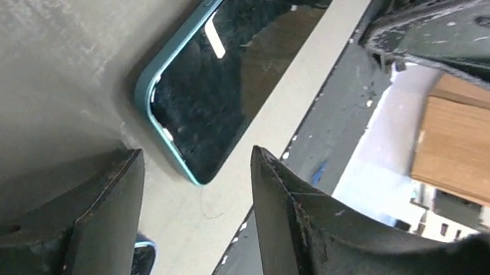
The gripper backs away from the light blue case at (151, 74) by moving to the right.
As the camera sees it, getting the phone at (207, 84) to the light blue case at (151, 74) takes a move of 0.8in left, 0.1in up and 0.8in back.
